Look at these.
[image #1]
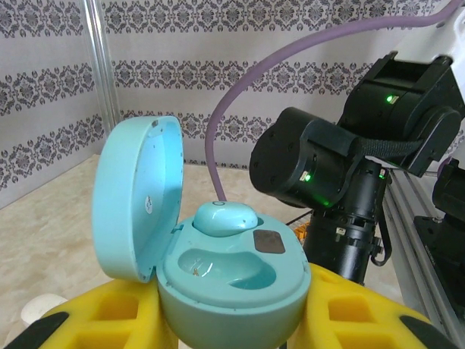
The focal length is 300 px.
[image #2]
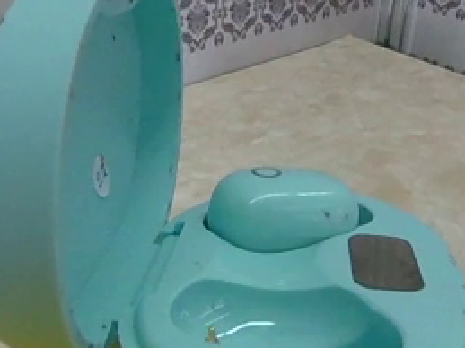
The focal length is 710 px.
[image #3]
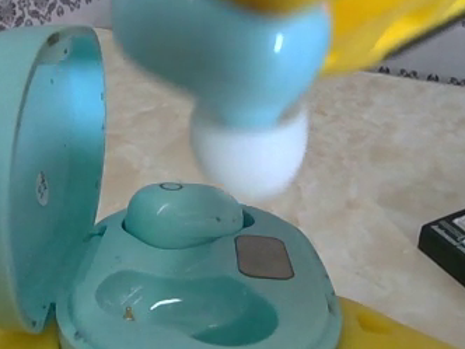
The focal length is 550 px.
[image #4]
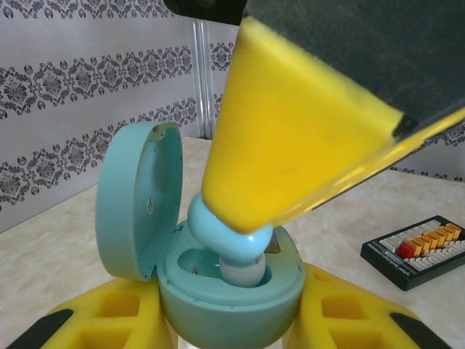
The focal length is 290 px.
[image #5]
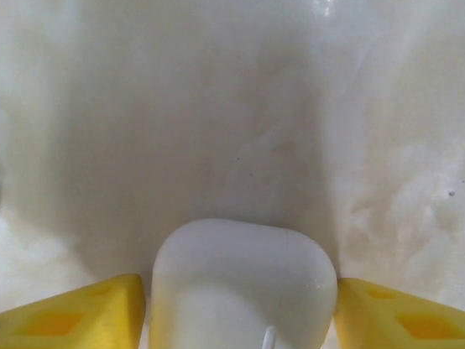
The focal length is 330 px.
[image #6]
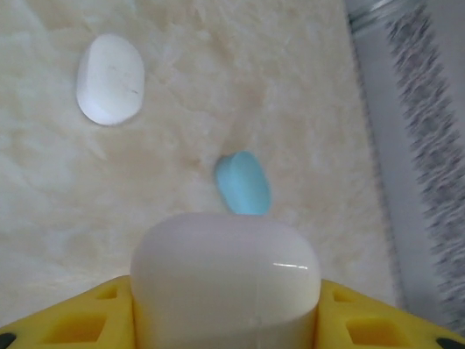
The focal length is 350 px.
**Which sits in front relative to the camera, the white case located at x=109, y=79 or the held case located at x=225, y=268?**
the held case

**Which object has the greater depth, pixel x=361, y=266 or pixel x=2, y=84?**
pixel x=361, y=266

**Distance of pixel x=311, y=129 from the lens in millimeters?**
about 443 millimetres

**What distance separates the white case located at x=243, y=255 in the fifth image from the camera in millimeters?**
about 72 millimetres

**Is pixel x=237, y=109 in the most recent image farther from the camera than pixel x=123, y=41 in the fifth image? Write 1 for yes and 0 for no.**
1

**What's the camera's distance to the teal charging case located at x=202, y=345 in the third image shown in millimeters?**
about 66 millimetres

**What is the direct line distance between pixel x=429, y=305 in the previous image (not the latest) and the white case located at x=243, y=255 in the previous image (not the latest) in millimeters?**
about 41 millimetres

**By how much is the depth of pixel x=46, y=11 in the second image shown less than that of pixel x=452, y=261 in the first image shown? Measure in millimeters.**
350 millimetres

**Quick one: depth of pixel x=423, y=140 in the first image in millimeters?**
about 220 millimetres

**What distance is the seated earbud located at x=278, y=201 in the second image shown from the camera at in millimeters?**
about 95 millimetres

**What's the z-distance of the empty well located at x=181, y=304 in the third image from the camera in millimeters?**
about 82 millimetres

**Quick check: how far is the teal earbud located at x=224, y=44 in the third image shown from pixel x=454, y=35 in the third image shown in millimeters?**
about 686 millimetres

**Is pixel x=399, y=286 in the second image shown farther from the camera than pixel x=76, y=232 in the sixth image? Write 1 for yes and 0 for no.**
0

